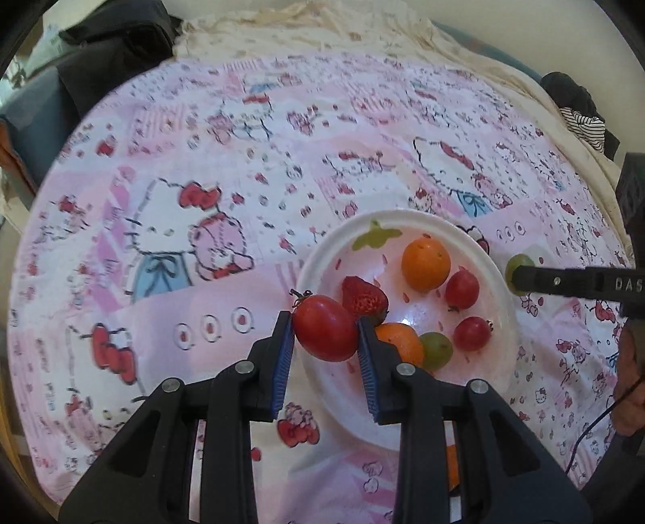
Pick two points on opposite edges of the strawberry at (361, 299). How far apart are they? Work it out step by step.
Real span ~ 3.7 cm
Endpoints: (341, 289), (387, 312)
Span in the image = sqrt((387 - 341)**2 + (312 - 289)**2) = 51 px
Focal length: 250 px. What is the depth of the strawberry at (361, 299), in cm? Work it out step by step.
Distance = focal length * real span / span in the image = 250 * 3.7 / 51 = 18.1 cm
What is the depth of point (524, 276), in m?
0.136
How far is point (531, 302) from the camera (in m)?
0.200
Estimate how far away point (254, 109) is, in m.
0.295
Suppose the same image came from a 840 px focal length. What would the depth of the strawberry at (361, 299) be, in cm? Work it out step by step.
Distance = focal length * real span / span in the image = 840 * 3.7 / 51 = 60.9 cm
